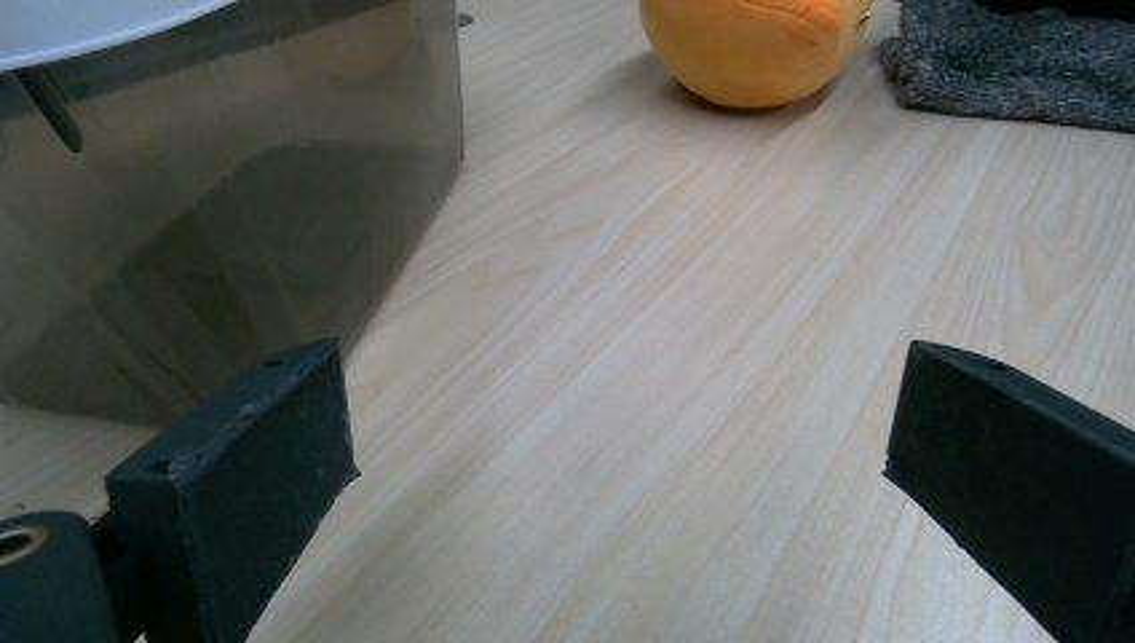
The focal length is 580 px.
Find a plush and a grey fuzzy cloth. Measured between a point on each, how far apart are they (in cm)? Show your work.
Plush: pixel (753, 52), depth ≈ 29.6 cm
Grey fuzzy cloth: pixel (1037, 65), depth ≈ 31.9 cm
Difference across the image ≈ 16.5 cm
Depth difference = 31.9 - 29.6 = 2.3 cm
Distance = √(difference across the image² + depth difference²) = √(16.5² + 2.3²) = 16.7 cm
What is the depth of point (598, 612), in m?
0.145
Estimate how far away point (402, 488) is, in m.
0.171
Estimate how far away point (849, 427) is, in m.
0.182
